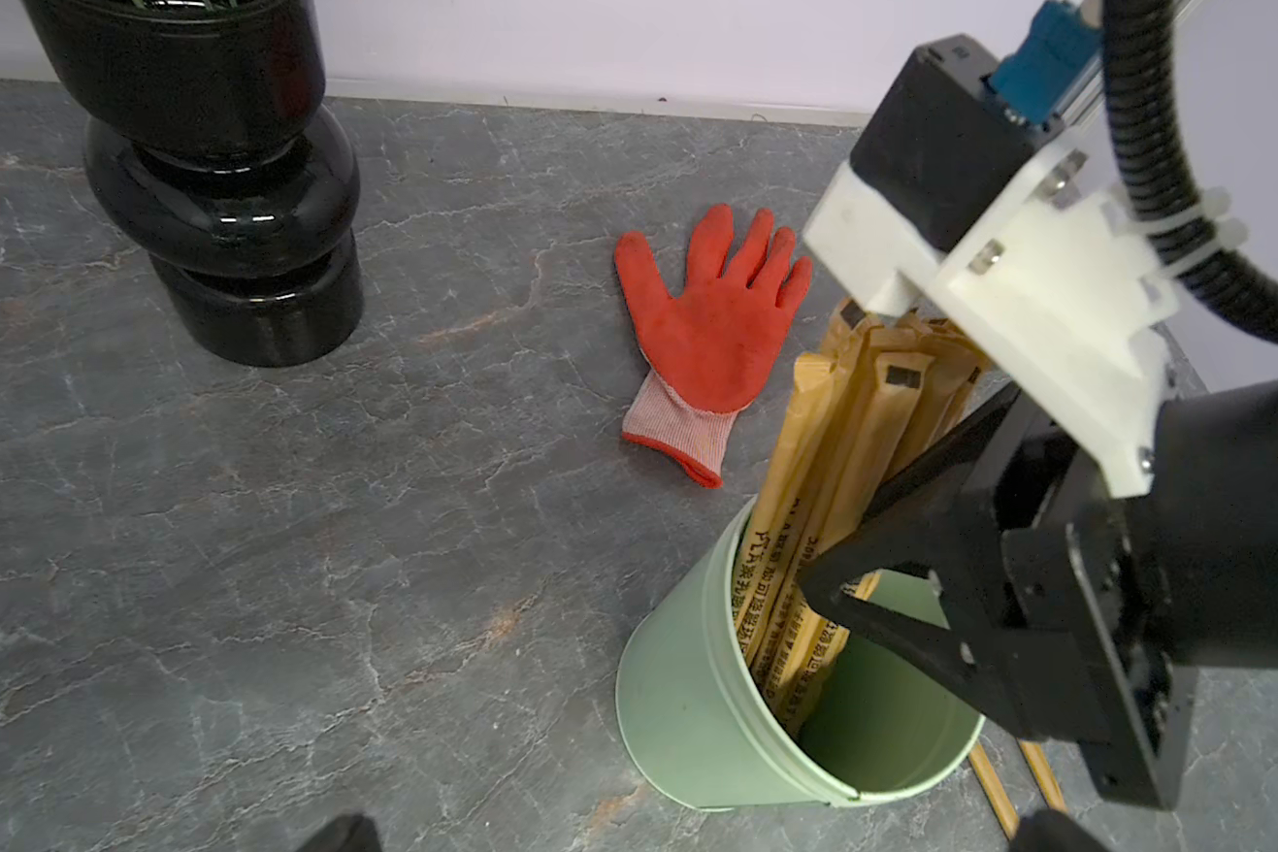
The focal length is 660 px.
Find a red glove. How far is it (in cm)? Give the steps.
Location: (707, 331)
Edge pixels: (624, 297), (773, 365)
Size in pixels = √((773 − 624)² + (365 − 297)²) = 164 px
True size ≈ 11.0 cm
Depth = focal length × true size / size in pixels = 660 × 11.0 / 164 = 44.3 cm
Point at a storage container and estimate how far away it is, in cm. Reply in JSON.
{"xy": [683, 714], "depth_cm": 24.7}
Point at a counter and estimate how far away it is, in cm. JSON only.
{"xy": [149, 612], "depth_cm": 29.1}
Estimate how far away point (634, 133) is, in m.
0.521
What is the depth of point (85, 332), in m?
0.331
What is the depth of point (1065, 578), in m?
0.123
